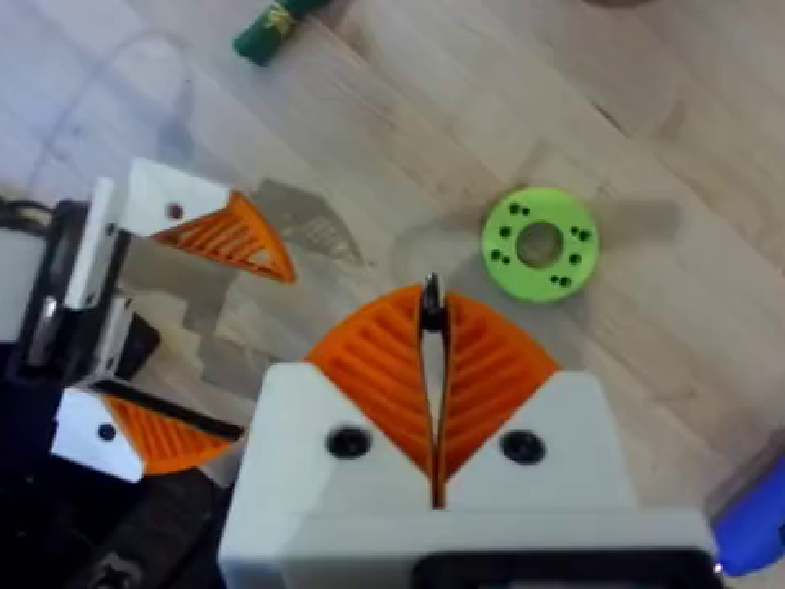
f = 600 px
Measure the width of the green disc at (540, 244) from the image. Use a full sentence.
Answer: A gripper closing on the green disc at (540, 244) needs an opening of about 87 millimeters.
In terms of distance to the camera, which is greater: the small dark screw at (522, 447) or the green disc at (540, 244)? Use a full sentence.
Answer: Of the pair the small dark screw at (522, 447) and the green disc at (540, 244), the one farther out is the green disc.
